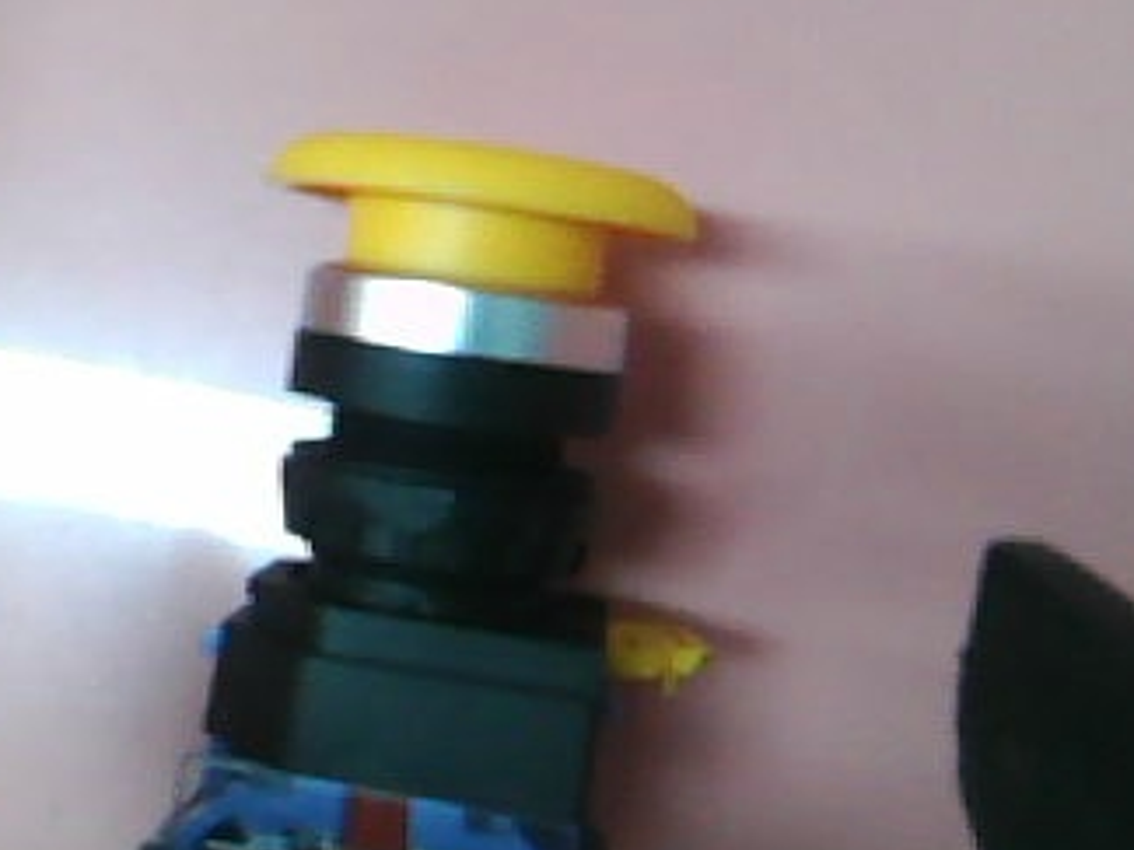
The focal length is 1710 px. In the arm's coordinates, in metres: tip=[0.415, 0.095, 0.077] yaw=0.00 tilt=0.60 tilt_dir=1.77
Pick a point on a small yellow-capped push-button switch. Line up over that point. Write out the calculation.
Small yellow-capped push-button switch: at (488, 215)
Going straight down, the gripper lands at: (444, 686)
Error right in the image ~ 0.005 m
Error up in the image ~ 0.036 m
Image right, in the arm's axes = (cos(yaw), sin(yaw)) = (cos(0.00), sin(0.00)) = (1.000, 0.000)
Image up, in the arm's axes = (-sin(yaw), cos(yaw)) = (0.000, 1.000)
Move = error right * image right + error up * image up = 0.005 * (1.000, 0.000) + 0.036 * (0.000, 1.000) = (0.005, 0.036) m
Goal = tip + move = (0.415, 0.095) + (0.005, 0.036) = (0.420, 0.131) m
Length of the move = sqrt(0.005**2 + 0.036**2) = 0.036 m
Lined up before moving (within 0.02 m)? 0.036 >= 0.02, so no
